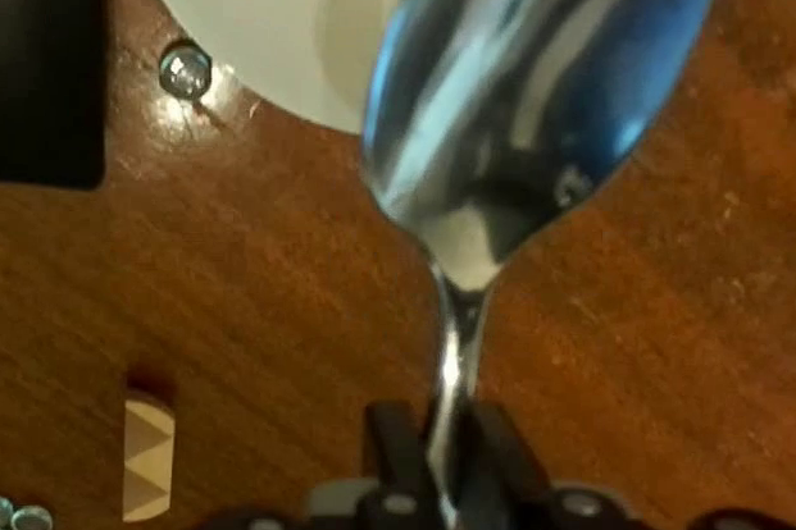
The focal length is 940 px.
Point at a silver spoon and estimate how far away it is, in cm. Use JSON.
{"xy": [546, 21], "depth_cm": 12.6}
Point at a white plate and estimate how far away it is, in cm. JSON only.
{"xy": [285, 10], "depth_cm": 33.7}
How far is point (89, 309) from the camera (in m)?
0.423
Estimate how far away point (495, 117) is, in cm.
13.4
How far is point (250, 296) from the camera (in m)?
0.425
